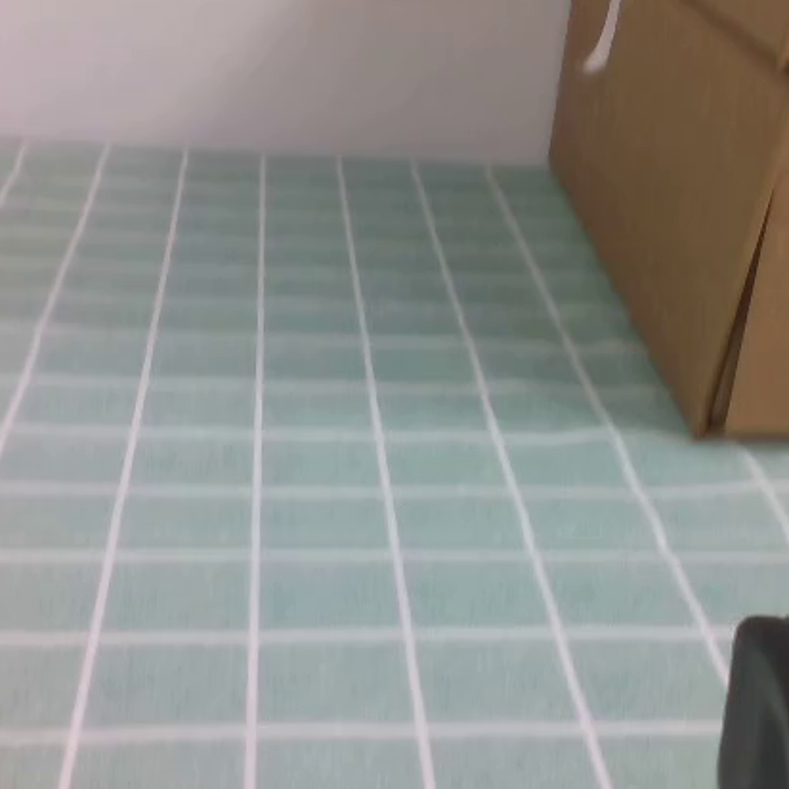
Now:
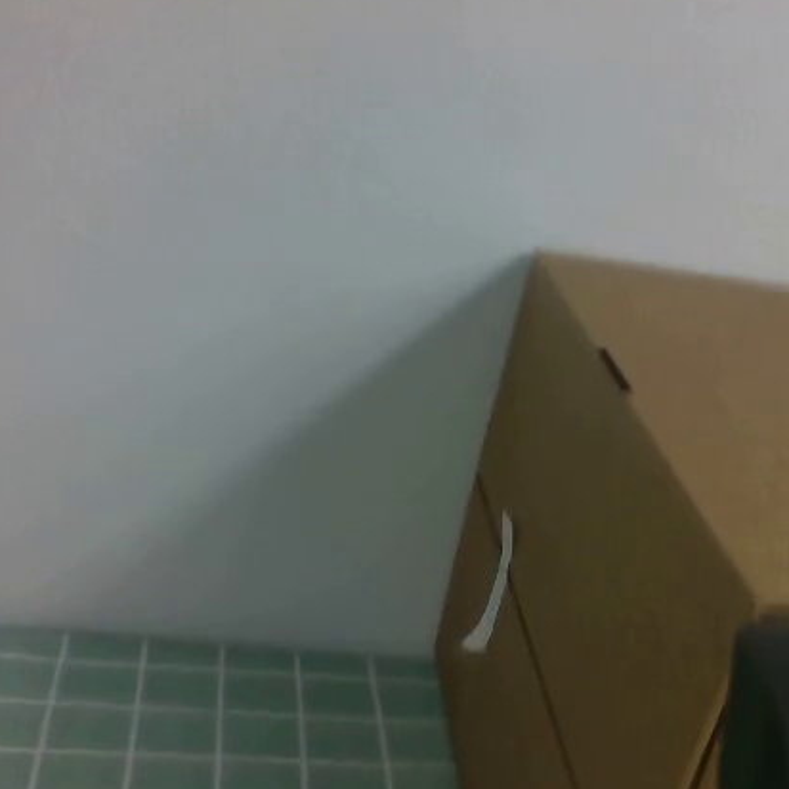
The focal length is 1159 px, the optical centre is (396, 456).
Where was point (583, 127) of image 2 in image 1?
out of view
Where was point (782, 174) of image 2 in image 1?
out of view
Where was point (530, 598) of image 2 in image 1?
out of view
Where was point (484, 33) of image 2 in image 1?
out of view
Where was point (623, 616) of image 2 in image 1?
out of view
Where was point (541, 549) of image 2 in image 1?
out of view
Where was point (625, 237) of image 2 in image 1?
out of view
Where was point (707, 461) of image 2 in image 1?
out of view
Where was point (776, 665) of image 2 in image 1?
on the gripper
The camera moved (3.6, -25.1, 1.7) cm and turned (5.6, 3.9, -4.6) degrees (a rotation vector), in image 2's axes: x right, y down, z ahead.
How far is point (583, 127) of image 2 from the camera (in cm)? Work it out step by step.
Same point in image 1: out of view, so can't triangulate
Estimated depth ≈ 60.4 cm
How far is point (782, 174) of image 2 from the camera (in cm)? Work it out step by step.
Same point in image 1: out of view, so can't triangulate
Estimated depth ≈ 62.3 cm
